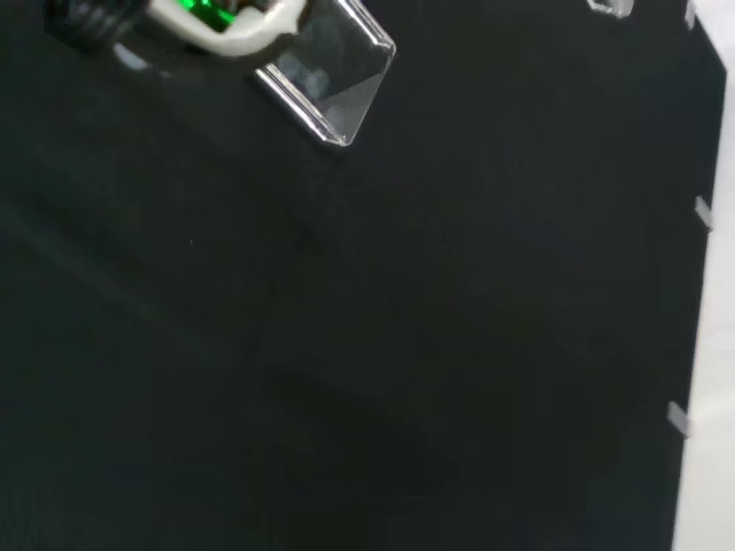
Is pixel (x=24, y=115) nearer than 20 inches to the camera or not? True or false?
True
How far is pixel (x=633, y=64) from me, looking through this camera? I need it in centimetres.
Its depth is about 75.8 centimetres.
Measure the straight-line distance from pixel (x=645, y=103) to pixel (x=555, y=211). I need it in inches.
Somewhere around 9.8 inches.
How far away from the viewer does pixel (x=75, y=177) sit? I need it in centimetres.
Its depth is about 32.1 centimetres.
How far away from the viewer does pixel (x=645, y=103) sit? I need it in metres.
0.767 metres.
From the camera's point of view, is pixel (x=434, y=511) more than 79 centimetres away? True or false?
False
